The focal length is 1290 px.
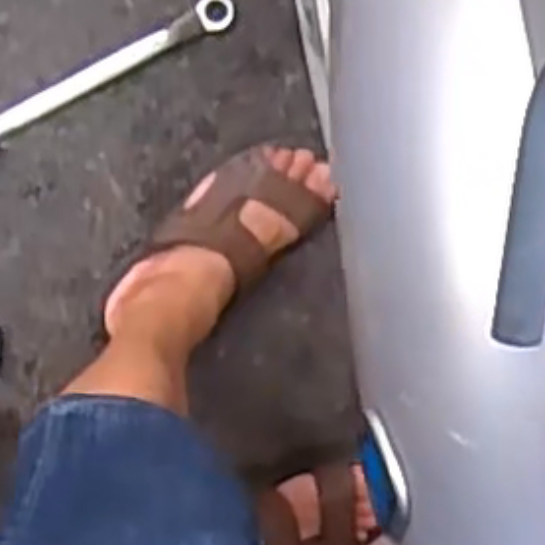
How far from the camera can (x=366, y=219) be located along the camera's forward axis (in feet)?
2.052

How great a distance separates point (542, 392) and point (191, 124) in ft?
2.173

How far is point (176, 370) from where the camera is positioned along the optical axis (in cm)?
93.0

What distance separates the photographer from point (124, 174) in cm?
114.7

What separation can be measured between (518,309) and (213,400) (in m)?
0.734

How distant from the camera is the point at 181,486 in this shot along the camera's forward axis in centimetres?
66.8

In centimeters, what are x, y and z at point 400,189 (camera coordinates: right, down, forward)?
(6.0, -3.8, 60.9)

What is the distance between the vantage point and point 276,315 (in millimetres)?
1156

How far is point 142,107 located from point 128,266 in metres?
0.140

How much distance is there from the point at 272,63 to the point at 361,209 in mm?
540

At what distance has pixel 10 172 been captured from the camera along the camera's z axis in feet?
3.743

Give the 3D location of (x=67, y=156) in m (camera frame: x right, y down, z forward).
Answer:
(-0.180, -0.102, 1.145)

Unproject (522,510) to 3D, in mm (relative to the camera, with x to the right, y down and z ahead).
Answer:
(107, 102, 549)

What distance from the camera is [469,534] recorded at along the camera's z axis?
1.883 ft

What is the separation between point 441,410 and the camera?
0.571 meters

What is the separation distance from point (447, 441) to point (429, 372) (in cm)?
3.1

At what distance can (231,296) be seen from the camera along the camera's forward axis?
1.077 metres
